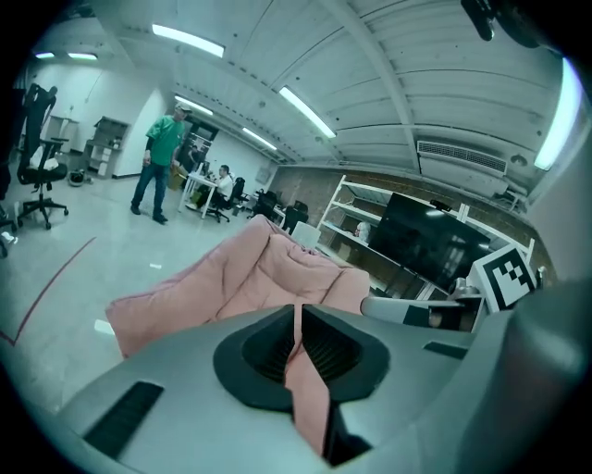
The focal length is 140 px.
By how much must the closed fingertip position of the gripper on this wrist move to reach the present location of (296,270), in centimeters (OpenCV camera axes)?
(-1.1, 9.7, 48.4)

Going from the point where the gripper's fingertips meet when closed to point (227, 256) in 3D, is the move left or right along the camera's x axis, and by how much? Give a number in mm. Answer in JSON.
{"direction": "left", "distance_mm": 292}

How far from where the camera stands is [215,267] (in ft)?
1.60

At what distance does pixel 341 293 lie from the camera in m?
0.54

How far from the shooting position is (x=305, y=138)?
3.44 meters

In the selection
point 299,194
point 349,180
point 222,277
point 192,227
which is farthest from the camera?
point 299,194

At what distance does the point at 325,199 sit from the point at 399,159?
1976mm

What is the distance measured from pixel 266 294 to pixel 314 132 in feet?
10.37

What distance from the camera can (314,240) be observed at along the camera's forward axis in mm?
2335

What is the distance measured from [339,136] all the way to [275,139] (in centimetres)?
249.1

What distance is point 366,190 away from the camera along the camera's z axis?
2219mm

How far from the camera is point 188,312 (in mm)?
341

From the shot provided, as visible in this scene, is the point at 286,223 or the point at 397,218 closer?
the point at 397,218

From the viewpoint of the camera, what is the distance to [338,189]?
2526mm

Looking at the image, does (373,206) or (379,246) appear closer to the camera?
(379,246)

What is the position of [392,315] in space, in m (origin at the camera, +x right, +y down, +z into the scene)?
(0.094, 0.078, 0.111)

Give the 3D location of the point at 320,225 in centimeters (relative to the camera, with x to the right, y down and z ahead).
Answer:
(44.5, -20.7, 265.0)

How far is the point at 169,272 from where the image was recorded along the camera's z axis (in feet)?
3.53

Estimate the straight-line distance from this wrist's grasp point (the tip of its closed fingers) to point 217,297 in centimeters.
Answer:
51.3

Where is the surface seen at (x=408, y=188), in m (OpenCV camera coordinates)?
(2.064, -0.890, 2.125)

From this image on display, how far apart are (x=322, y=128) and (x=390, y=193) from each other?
1609 millimetres

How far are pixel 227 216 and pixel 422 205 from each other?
3.98 metres

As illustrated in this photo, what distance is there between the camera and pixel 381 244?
1.46m

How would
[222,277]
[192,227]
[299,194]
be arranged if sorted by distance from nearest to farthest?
[222,277]
[192,227]
[299,194]

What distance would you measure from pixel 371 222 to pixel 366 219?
0.307 ft

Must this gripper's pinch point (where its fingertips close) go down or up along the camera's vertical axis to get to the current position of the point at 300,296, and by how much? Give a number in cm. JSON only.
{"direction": "down", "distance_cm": 21.2}
